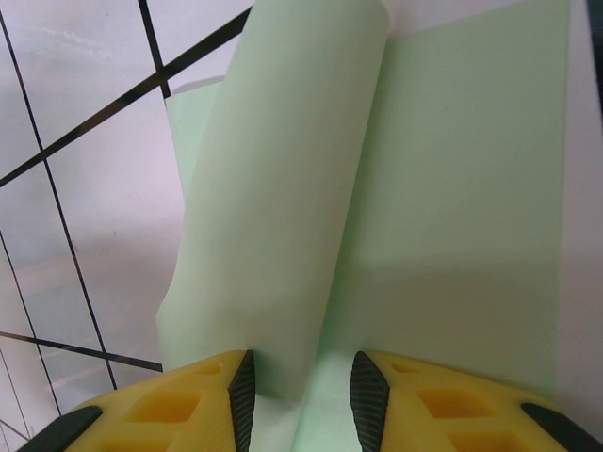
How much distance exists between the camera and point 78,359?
20.5 cm

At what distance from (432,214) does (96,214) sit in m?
0.136

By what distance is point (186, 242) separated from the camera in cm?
12.0

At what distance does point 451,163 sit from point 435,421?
44 mm

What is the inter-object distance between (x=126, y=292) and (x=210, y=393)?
0.336 feet

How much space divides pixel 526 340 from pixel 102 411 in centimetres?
7.7

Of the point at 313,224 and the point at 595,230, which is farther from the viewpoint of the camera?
the point at 313,224

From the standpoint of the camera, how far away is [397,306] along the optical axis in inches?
3.25

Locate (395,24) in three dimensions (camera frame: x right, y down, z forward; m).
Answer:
(0.018, -0.038, 0.069)

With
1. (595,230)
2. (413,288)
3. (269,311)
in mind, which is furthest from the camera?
(269,311)

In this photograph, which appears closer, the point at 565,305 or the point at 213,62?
the point at 565,305

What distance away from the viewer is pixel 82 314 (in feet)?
0.612

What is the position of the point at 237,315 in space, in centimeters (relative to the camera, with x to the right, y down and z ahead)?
(-1.9, 2.6, 11.4)

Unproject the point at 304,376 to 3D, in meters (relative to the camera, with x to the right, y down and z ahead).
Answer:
(0.001, 0.041, 0.103)

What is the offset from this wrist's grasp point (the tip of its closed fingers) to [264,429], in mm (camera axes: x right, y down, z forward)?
(-14, 29, 25)

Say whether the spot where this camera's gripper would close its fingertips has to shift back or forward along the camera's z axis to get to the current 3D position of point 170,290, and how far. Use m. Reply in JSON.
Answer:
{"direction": "forward", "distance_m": 0.040}

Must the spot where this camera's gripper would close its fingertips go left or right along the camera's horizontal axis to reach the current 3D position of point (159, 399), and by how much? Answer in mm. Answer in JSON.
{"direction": "left", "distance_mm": 29}

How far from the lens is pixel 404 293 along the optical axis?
0.265ft

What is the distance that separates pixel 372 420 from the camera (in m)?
0.081

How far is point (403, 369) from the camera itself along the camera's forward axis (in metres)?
0.077

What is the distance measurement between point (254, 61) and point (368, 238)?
0.050 m

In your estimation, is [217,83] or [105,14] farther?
[105,14]

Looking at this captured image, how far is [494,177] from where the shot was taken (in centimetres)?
6.5

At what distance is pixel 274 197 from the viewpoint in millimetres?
95

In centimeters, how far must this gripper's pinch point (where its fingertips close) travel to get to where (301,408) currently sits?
2.5

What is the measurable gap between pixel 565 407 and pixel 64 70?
183 mm

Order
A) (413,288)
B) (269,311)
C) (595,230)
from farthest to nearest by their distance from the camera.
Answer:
(269,311) > (413,288) > (595,230)
